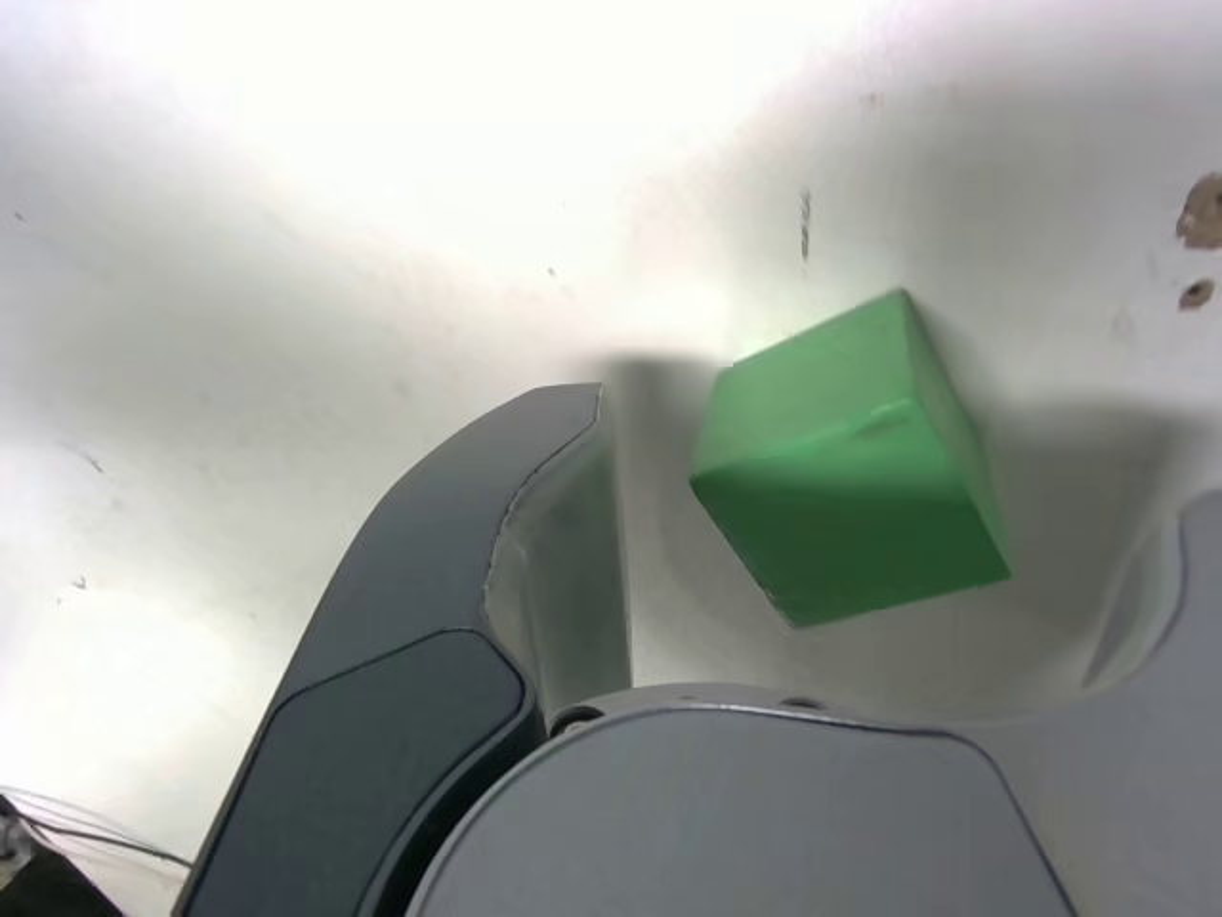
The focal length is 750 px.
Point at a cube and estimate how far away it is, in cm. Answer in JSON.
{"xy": [850, 459], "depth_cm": 11.6}
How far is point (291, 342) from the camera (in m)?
0.186
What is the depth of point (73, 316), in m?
0.201
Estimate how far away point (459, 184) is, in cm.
15.0
